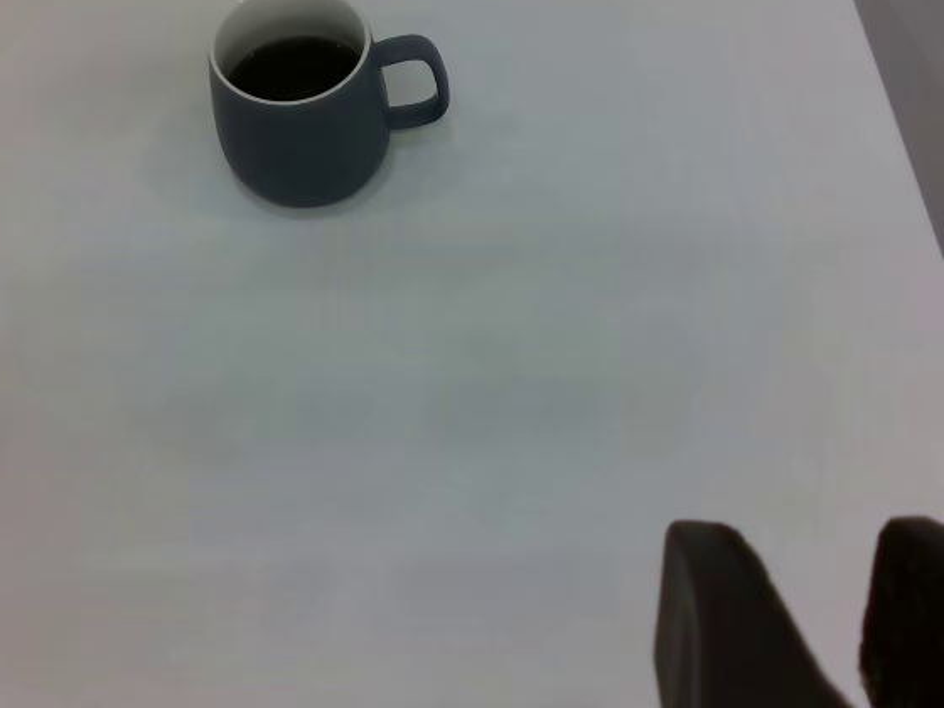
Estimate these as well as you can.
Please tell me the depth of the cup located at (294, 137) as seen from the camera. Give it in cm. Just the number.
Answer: 52.2
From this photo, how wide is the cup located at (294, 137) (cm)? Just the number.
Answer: 10.4
